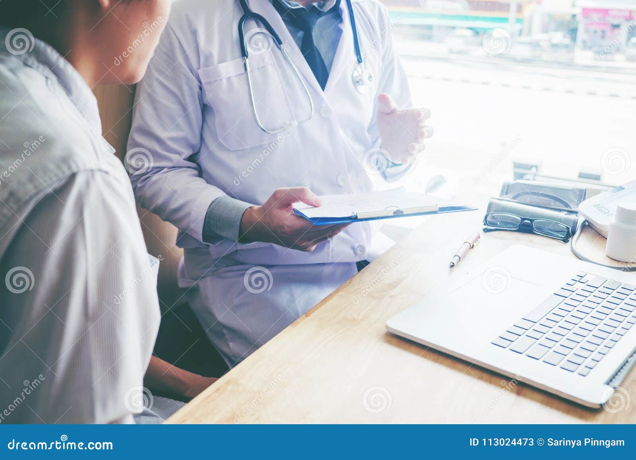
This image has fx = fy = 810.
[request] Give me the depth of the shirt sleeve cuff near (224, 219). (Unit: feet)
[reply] Depth: 4.4 feet.
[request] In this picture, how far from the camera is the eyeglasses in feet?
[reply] That's 4.4 feet.
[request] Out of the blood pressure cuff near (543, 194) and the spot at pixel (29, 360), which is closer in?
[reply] Looks like the spot at pixel (29, 360).
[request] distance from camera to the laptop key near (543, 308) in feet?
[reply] The laptop key near (543, 308) sits about 3.5 feet away.
